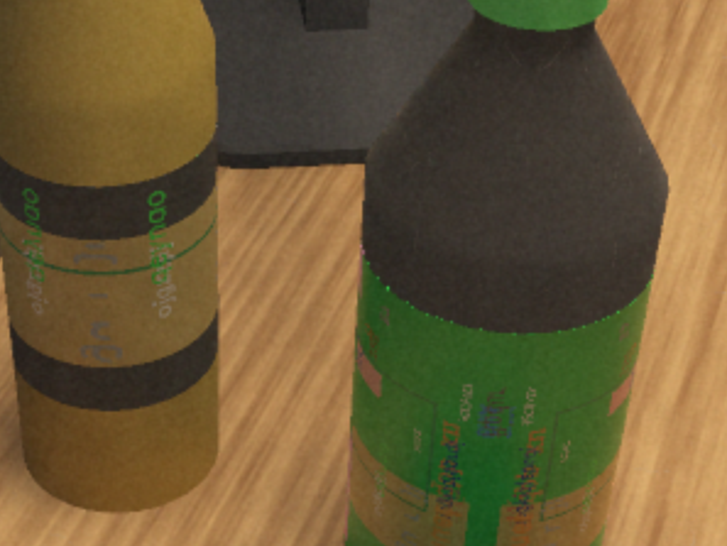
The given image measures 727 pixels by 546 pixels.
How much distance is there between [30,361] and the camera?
1.597ft

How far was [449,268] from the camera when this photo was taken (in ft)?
1.295

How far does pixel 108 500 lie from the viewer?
50.8cm

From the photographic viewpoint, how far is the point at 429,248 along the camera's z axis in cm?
39.5

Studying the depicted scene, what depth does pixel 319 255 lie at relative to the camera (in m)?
0.615

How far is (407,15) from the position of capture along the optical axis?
729 mm
